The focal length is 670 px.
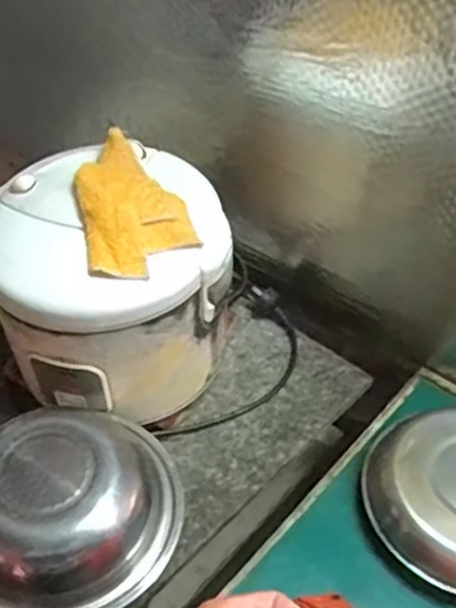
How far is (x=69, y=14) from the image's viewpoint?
4.014 feet

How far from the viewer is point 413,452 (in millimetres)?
682

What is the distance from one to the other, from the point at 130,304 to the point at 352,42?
33.4cm

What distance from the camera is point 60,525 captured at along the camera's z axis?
55.2 cm

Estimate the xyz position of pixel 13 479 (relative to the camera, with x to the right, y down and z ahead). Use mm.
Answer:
(-191, 157, 573)

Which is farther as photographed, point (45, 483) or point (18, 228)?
point (18, 228)

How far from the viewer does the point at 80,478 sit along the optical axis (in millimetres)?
574

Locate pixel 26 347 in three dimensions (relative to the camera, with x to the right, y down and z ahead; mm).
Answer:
(-209, 45, 675)

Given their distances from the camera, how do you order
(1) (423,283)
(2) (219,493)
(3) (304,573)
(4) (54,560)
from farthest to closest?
(1) (423,283)
(2) (219,493)
(3) (304,573)
(4) (54,560)

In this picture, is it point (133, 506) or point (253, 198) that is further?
point (253, 198)

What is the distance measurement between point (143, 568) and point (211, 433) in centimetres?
22.3

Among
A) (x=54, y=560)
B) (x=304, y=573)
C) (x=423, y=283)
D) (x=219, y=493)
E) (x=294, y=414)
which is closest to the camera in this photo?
(x=54, y=560)

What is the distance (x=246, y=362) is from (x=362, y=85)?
1.129 feet

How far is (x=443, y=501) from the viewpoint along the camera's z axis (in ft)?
2.155

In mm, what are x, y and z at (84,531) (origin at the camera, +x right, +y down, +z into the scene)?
(-124, 198, 557)

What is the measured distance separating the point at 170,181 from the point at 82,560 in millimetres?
380

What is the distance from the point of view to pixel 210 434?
0.777m

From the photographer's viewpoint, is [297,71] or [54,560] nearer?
[54,560]

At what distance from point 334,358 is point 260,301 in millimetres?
123

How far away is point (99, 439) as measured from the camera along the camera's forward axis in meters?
0.618

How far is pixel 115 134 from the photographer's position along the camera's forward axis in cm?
72.3

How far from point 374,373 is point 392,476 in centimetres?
25.6

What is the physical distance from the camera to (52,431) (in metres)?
0.615
